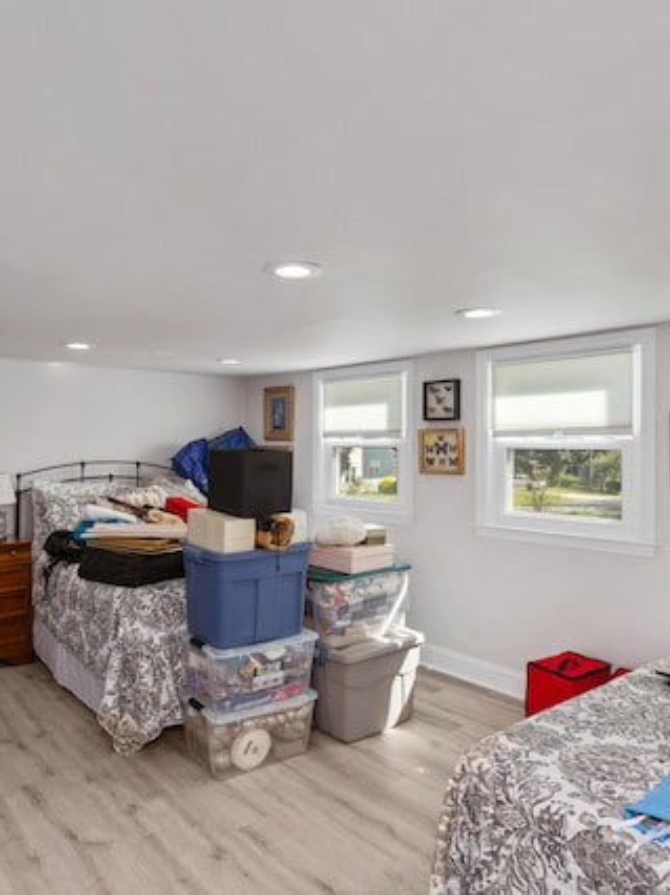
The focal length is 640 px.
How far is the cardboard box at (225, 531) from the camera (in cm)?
301.6
